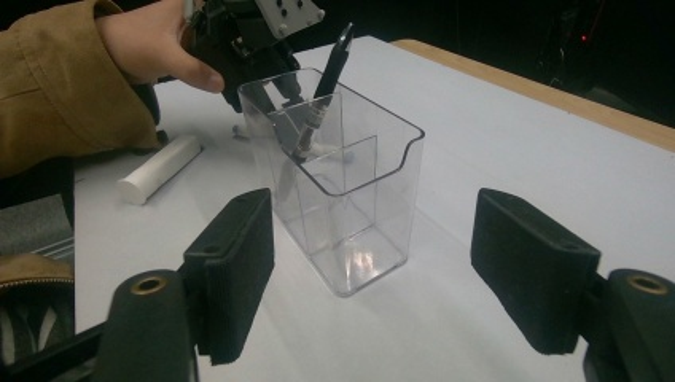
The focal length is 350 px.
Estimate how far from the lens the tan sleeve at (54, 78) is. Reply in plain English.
The z-distance from the camera to the tan sleeve at (54, 78) is 28.3 cm.
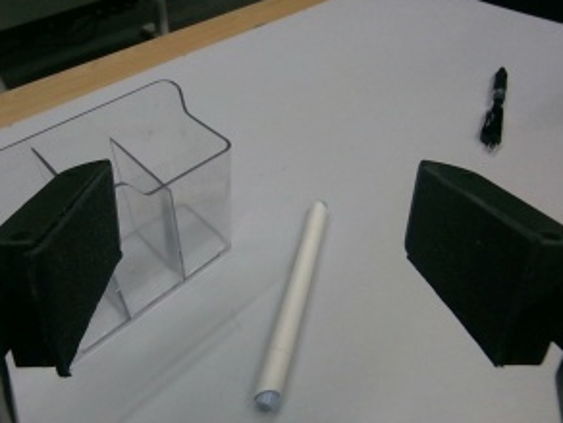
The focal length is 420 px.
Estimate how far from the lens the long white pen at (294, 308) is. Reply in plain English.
The z-distance from the camera to the long white pen at (294, 308) is 24.8 cm.
